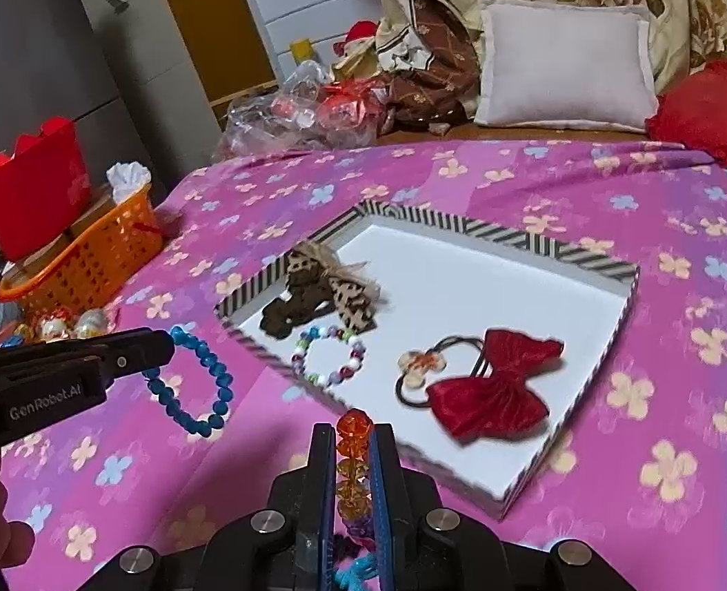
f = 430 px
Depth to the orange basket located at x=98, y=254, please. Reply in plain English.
Depth: 0.58 meters.
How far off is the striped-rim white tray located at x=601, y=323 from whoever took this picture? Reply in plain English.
Estimated at 0.30 meters.
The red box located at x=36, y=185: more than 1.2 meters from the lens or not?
No.
